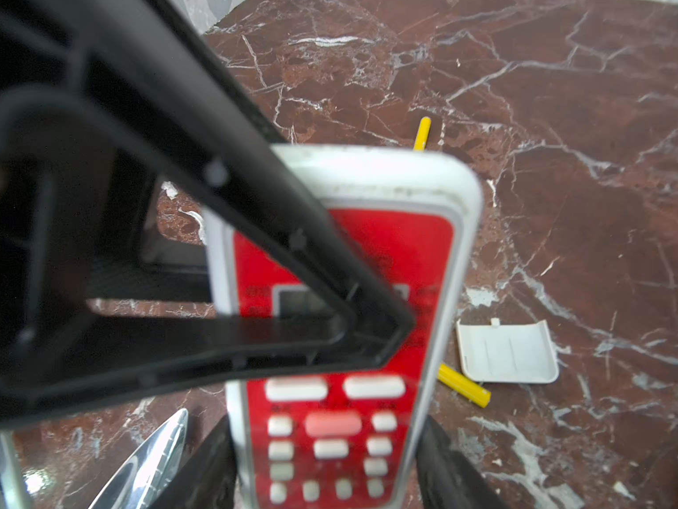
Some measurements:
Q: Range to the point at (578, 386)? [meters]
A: 0.196 m
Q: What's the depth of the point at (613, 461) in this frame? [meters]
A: 0.178 m
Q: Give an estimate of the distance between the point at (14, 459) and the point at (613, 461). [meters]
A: 0.433 m
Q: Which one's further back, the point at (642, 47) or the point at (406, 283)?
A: the point at (642, 47)
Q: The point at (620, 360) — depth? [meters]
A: 0.199 m
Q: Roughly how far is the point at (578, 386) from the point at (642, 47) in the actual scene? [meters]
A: 0.320 m
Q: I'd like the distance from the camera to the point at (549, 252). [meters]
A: 0.236 m
